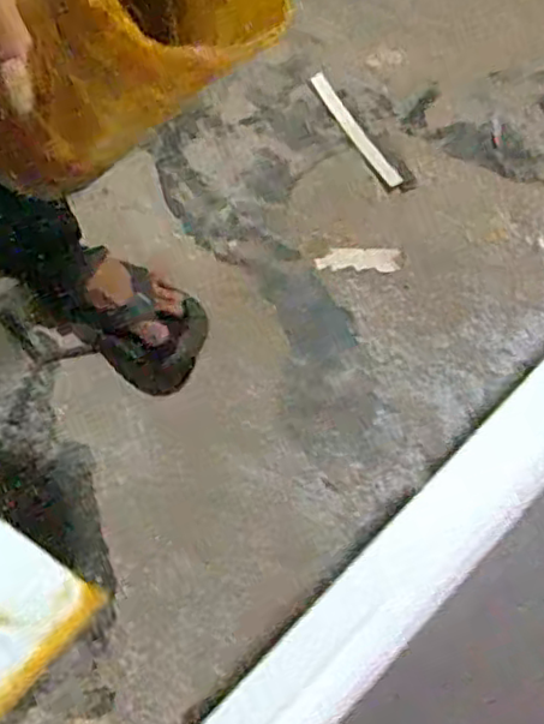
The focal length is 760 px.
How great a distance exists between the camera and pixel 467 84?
3.631ft

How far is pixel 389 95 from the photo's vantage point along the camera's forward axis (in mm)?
1065

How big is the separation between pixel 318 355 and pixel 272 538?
230mm

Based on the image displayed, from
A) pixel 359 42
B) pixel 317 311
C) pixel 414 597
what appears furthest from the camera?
pixel 359 42

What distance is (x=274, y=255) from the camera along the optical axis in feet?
3.270

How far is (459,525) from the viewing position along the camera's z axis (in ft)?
1.273

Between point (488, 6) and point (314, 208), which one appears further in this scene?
point (488, 6)

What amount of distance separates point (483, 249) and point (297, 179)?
26.5 cm

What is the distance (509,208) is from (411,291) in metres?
0.184

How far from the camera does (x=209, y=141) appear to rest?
3.361 feet

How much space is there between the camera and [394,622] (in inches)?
14.49

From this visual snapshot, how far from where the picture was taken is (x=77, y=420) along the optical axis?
915mm

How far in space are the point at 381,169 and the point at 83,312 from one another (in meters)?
0.443

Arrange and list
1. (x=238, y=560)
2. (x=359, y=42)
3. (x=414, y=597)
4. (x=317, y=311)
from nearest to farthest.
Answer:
(x=414, y=597) → (x=238, y=560) → (x=317, y=311) → (x=359, y=42)

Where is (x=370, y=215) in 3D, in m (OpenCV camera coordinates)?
(0.132, -0.197, 1.008)

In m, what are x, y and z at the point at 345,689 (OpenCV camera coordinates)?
(0.033, 0.149, 0.352)

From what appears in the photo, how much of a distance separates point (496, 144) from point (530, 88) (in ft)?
0.332

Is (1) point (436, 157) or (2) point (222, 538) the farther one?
(1) point (436, 157)

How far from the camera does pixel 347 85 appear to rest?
1.068m

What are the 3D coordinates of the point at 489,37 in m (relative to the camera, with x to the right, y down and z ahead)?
(0.326, -0.487, 1.124)

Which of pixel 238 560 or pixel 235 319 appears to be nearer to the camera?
pixel 238 560

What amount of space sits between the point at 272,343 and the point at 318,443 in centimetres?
14.0

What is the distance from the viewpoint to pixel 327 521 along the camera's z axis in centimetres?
88.6
